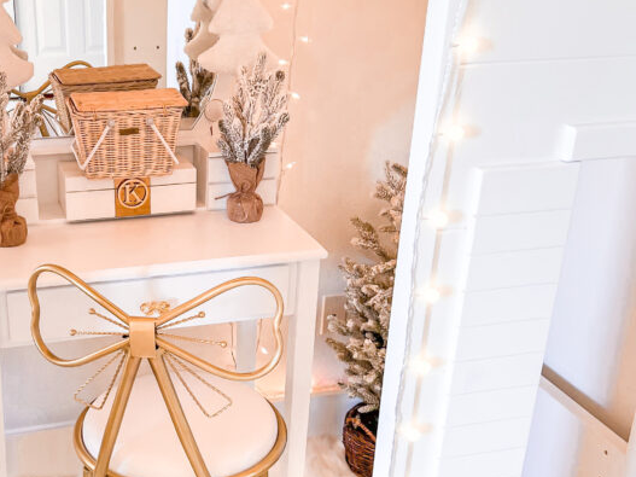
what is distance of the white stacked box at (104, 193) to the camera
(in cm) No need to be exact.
283 cm.
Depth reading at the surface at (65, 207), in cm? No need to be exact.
285 cm.
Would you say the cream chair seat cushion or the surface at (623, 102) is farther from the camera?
The cream chair seat cushion.
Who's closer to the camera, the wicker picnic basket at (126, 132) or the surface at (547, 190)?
The surface at (547, 190).
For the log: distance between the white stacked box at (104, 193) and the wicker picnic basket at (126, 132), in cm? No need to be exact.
16 cm.
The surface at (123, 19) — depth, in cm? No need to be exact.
266 cm.
